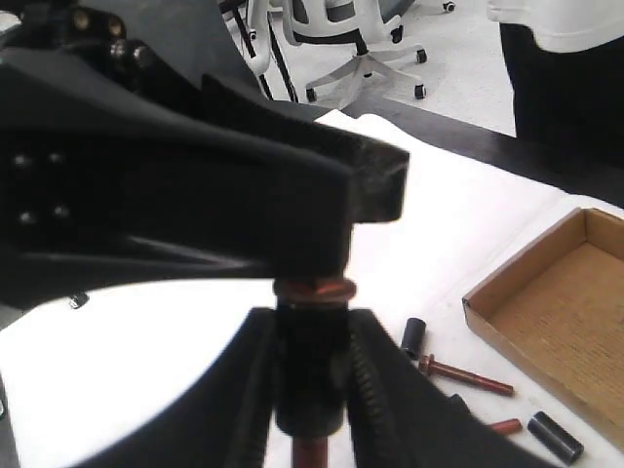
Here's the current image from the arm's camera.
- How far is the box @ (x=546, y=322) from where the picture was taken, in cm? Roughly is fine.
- Its depth is about 41cm.
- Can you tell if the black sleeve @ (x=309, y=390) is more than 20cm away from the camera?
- No
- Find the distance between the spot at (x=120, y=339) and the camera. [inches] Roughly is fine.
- Looks like 22in.
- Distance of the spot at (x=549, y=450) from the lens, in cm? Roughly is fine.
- 34cm, roughly.
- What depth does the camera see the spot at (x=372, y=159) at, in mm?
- Around 134mm.
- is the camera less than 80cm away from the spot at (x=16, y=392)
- Yes
